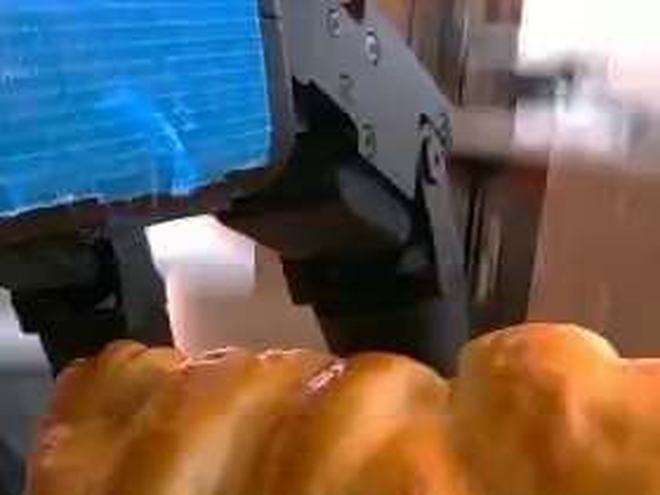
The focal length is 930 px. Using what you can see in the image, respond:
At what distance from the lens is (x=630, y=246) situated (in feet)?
7.737

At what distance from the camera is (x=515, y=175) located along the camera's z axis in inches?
112.30

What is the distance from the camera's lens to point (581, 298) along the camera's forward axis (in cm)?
251.1

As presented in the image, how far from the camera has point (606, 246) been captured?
2.428 m
